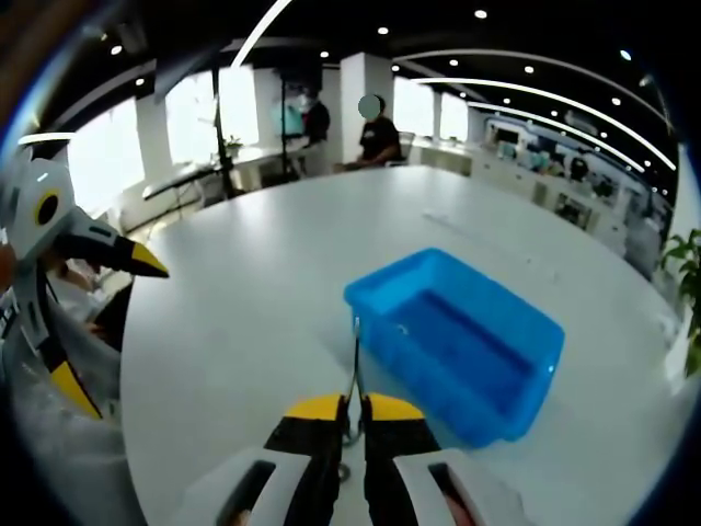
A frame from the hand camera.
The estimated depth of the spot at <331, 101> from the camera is 309.5 cm.
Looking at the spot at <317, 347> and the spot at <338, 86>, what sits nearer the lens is the spot at <317, 347>.
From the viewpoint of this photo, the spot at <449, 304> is 24.3 cm away.
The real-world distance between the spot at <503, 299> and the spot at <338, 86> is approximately 435.0 cm.
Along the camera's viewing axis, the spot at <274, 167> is 218.1 cm out.
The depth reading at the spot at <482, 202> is 58.8 cm.
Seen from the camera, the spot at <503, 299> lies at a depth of 19.0 cm.
